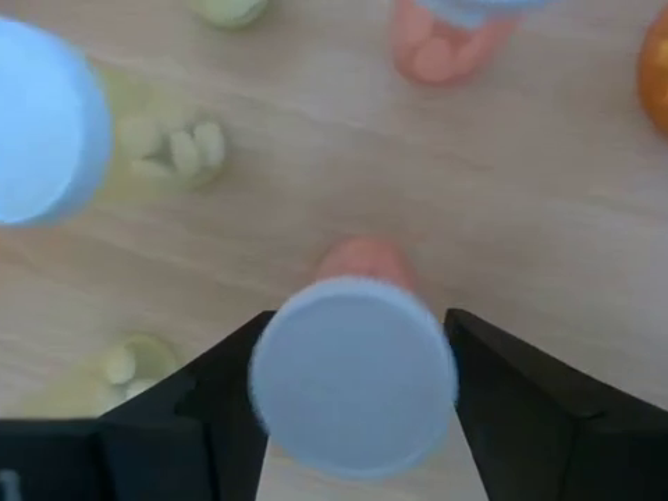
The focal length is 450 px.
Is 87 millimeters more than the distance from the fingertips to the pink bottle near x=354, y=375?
Yes
